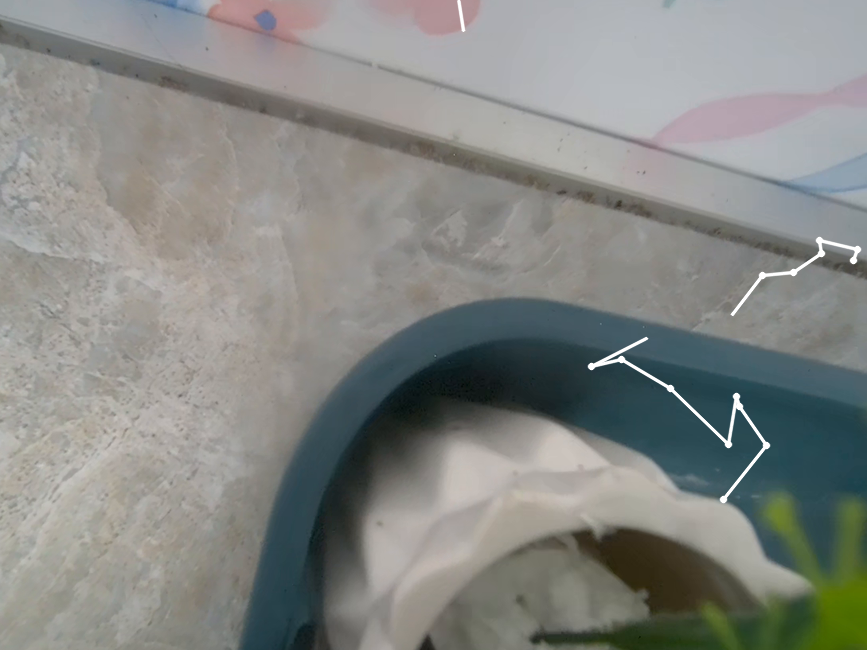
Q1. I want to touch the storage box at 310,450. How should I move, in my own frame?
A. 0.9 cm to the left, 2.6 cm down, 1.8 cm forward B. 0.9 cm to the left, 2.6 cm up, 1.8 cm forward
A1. B. 0.9 cm to the left, 2.6 cm up, 1.8 cm forward

